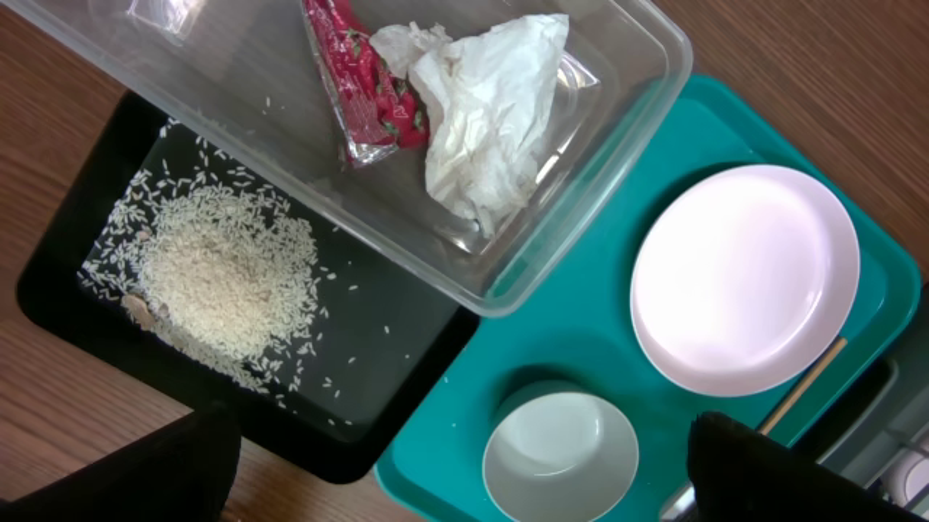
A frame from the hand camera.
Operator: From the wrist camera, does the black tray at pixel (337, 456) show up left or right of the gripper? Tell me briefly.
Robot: Horizontally, the black tray at pixel (337, 456) is offset from the gripper to the left.
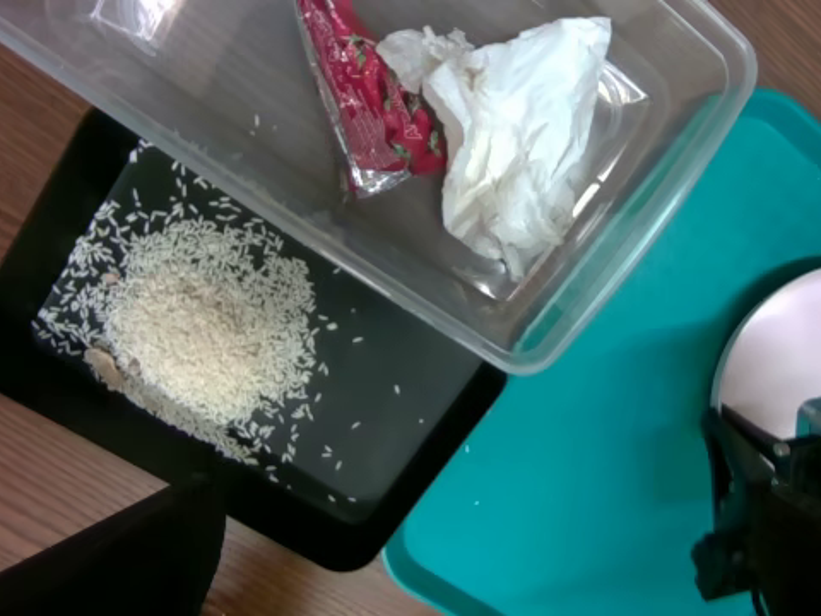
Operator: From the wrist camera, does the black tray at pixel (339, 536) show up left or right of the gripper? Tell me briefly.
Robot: Horizontally, the black tray at pixel (339, 536) is offset from the gripper to the left.
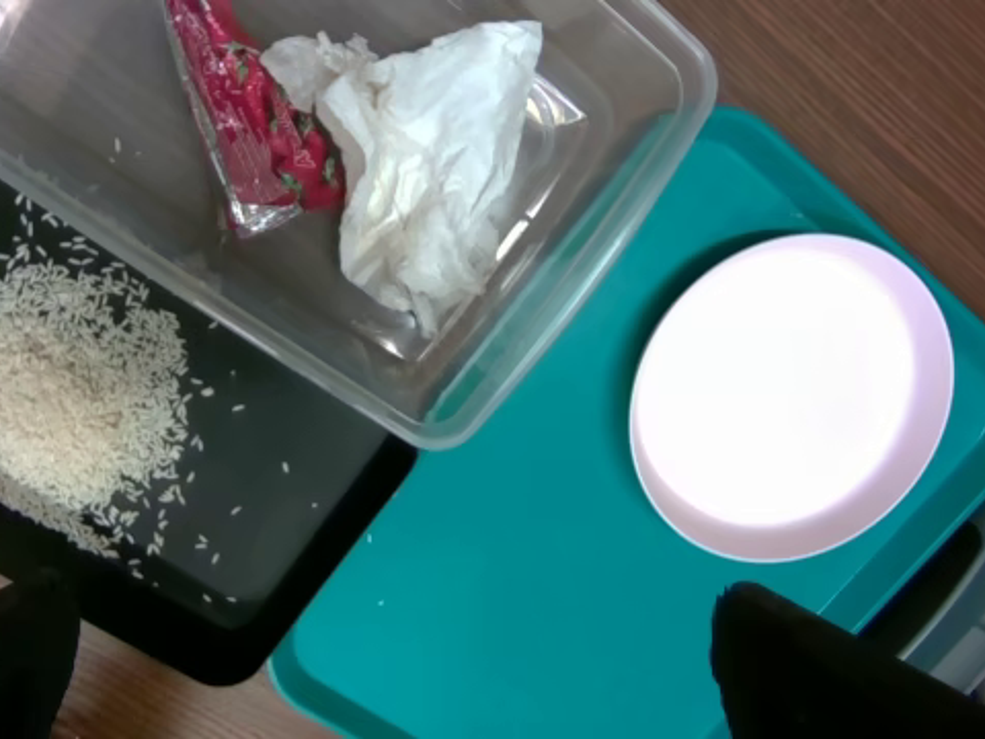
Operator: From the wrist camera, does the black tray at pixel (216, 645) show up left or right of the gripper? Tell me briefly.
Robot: Horizontally, the black tray at pixel (216, 645) is offset from the gripper to the left.
